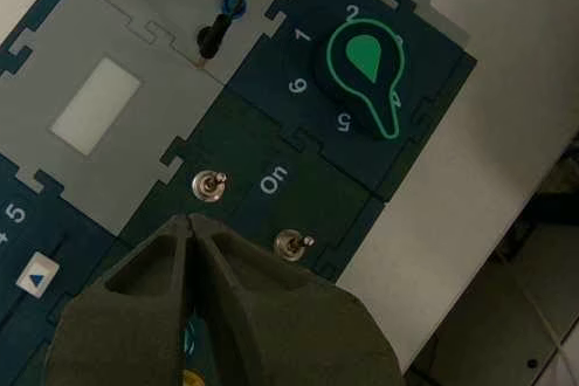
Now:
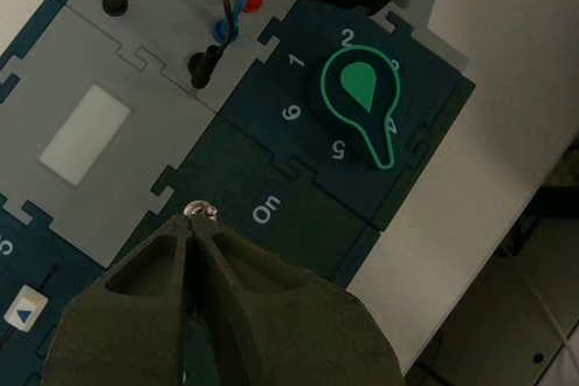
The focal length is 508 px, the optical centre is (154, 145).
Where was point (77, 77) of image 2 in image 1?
[88, 50]
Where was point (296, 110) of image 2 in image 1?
[302, 83]
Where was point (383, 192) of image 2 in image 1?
[387, 164]
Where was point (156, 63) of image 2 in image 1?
[165, 37]
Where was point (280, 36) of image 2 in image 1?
[286, 12]
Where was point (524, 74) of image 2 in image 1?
[523, 57]
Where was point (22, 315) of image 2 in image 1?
[35, 279]
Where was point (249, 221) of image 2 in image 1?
[257, 191]
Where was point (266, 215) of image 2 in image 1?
[273, 185]
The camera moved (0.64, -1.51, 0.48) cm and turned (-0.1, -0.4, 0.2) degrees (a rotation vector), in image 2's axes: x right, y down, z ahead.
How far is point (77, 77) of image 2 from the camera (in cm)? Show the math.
In image 1: (88, 50)
Lens distortion: small
Without the rotation = (88, 50) rotated by (0.1, 0.4, -0.2) degrees = (91, 49)
Shift in y = 49 - 77 = -28 px
Pixels from centre = 49 - 145 = -96 px
Depth = (focal length * move down - pixels from centre * move ahead) / shift = (508 * (-1.51) - (-96) * 0.48) / (-28) = (-767.08 - (-46.08)) / (-28) = -721 / (-28) = 25.8 cm
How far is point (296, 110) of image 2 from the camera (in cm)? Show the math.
In image 1: (302, 83)
Lens distortion: small
Without the rotation = (302, 83) rotated by (0.1, 0.4, -0.2) degrees = (306, 81)
Shift in y = 81 - 110 = -29 px
Pixels from centre = 81 - 145 = -64 px
Depth = (focal length * move down - pixels from centre * move ahead) / shift = (508 * (-1.51) - (-64) * 0.48) / (-29) = (-767.08 - (-30.72)) / (-29) = -736.36 / (-29) = 25.4 cm
